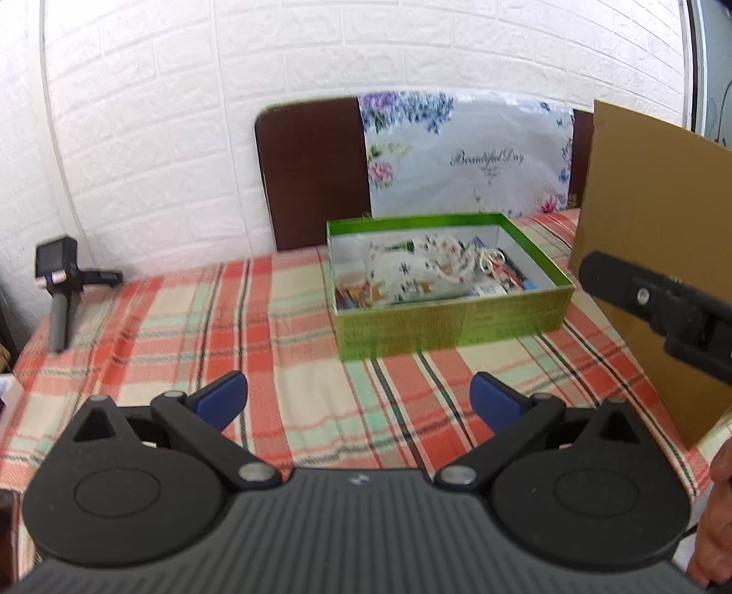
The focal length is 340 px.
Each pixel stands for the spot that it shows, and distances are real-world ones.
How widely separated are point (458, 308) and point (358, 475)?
0.275 m

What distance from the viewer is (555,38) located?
449 millimetres

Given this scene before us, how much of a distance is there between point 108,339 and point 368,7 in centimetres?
62.1

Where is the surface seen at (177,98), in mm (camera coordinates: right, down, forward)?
(-269, -293, 399)

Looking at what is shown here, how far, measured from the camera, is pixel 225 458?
0.206 ft

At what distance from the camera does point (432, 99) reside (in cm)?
47.4

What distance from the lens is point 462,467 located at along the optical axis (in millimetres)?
61

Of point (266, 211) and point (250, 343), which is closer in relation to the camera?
point (250, 343)

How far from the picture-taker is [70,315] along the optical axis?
1.302 feet

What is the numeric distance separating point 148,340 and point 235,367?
14.5cm

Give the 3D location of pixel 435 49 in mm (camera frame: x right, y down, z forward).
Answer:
(130, -402, 443)

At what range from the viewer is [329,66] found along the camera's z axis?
17.03 inches

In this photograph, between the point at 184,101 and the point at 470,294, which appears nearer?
the point at 470,294

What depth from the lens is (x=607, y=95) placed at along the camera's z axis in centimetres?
53.2

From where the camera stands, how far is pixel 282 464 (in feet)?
0.827

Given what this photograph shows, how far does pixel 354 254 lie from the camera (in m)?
0.490

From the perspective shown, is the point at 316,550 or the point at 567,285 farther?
the point at 567,285

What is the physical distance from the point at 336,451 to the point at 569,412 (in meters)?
0.217

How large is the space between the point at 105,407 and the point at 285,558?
0.070m

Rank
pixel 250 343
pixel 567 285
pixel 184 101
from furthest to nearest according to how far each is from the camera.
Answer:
pixel 184 101 → pixel 250 343 → pixel 567 285

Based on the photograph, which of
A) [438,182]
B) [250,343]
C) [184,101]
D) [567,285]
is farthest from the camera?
[438,182]

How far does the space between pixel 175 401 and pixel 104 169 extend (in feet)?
1.777

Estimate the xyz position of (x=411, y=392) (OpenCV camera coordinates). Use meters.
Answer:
(0.051, 0.092, 0.306)
